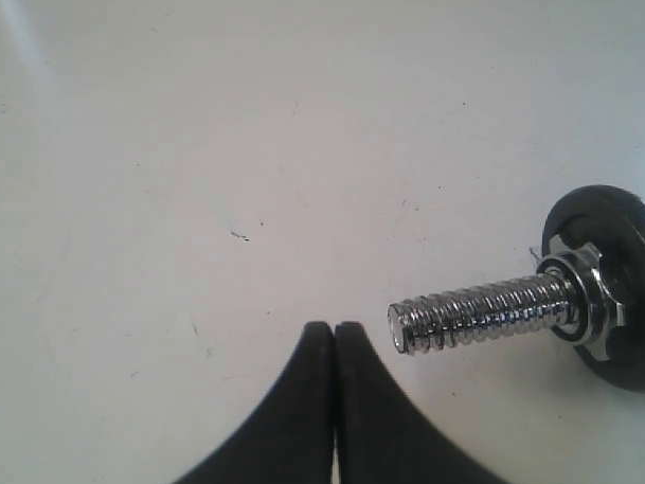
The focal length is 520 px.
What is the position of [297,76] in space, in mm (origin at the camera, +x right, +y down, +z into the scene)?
(-23, -146, 457)

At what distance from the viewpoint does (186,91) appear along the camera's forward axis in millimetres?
440

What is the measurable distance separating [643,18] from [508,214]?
0.365 meters

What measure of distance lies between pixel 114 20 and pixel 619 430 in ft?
1.806

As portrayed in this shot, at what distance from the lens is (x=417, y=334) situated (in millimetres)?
214

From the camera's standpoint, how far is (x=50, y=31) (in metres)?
0.517

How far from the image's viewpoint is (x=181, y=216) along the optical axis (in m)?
0.334

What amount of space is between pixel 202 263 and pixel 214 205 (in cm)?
5.0

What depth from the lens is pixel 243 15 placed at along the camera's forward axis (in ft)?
1.780

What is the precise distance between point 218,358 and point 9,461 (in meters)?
0.096

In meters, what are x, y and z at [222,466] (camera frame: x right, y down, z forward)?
(-0.012, 0.028, 0.066)

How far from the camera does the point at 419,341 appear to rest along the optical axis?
215mm

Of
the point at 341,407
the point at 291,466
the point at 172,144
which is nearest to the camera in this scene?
the point at 291,466

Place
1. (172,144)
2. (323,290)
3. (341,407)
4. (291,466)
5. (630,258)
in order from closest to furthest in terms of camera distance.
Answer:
(291,466) → (341,407) → (630,258) → (323,290) → (172,144)

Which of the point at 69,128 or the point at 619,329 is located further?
the point at 69,128

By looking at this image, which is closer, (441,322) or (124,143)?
(441,322)

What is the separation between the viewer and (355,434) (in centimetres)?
7.6

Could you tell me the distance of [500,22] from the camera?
0.528 metres

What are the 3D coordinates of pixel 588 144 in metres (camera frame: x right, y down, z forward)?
(0.197, -0.072, 0.387)

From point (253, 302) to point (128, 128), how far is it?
20.1 centimetres

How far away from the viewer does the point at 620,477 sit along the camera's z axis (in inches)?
8.89

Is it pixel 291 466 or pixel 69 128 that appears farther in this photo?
pixel 69 128

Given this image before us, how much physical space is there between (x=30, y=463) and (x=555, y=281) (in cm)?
23.9
